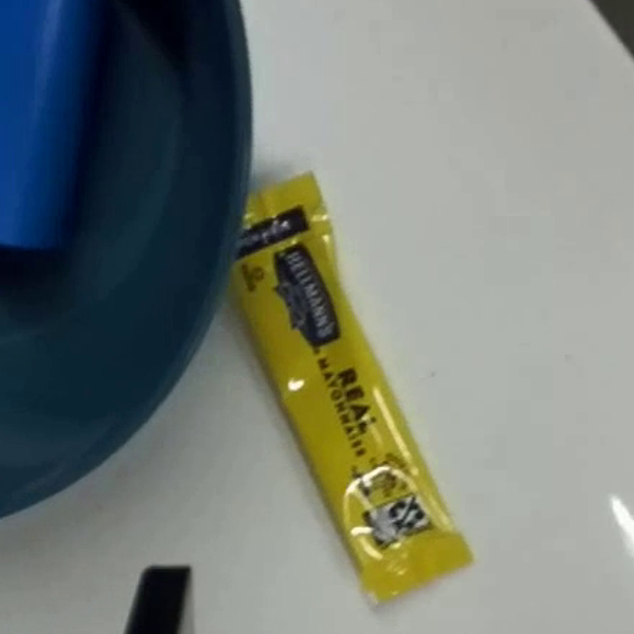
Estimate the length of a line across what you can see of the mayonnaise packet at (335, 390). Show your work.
True size ~ 2.7 cm
Endpoints: (284, 412), (382, 370)
Apparent size = sqrt((382 - 284)**2 + (412 - 370)**2) = 107 px
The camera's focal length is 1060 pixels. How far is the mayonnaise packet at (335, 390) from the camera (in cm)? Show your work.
Depth = focal length * true size / apparent size = 1060 * 2.7 / 107 = 26.7 cm
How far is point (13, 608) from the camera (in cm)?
31.1
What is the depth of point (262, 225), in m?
0.252
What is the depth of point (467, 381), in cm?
26.3
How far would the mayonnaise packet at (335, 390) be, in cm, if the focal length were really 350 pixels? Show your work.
Depth = focal length * true size / apparent size = 350 * 2.7 / 107 = 8.8 cm
